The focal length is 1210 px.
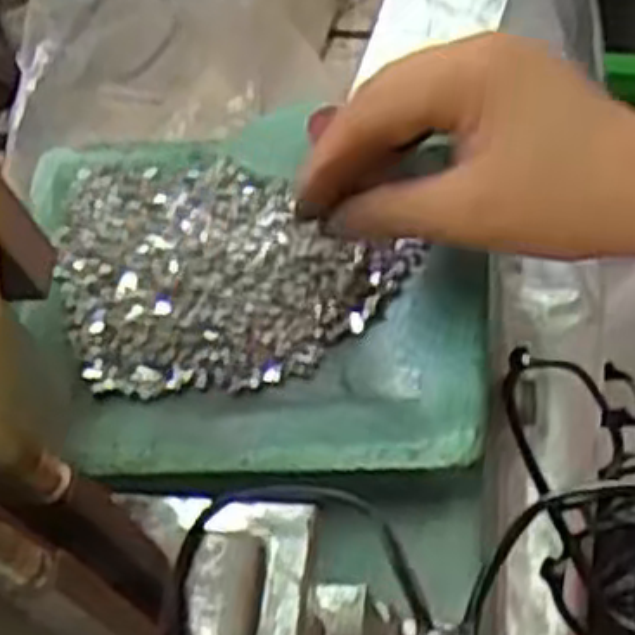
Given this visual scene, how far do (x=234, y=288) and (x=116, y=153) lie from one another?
3.51 inches

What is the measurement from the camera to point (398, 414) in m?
0.429

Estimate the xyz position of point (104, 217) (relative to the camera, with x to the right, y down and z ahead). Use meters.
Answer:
(-0.084, -0.040, 0.500)

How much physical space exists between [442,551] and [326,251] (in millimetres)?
122

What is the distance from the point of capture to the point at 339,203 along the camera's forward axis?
0.427 metres

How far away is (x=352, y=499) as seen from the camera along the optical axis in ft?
1.407

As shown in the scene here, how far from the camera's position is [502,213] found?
394 mm

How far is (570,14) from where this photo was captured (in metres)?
0.611

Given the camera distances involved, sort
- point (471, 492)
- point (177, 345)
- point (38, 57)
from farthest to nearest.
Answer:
point (38, 57)
point (177, 345)
point (471, 492)

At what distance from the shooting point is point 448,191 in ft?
1.295

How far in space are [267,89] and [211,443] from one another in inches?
9.32

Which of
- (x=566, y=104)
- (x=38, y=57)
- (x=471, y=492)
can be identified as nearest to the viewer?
(x=566, y=104)

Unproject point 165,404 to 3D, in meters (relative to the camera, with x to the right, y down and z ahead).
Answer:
(-0.056, 0.033, 0.462)

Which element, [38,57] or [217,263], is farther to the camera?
[38,57]

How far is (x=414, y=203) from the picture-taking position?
40.1 centimetres

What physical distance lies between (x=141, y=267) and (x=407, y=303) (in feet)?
0.352

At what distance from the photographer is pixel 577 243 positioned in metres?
0.399

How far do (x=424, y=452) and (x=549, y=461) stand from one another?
8.3 centimetres

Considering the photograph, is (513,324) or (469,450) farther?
(513,324)

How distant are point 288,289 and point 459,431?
0.308 feet

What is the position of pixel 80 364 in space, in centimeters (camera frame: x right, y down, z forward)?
(-8.9, 1.8, 47.6)

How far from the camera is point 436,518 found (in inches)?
16.84
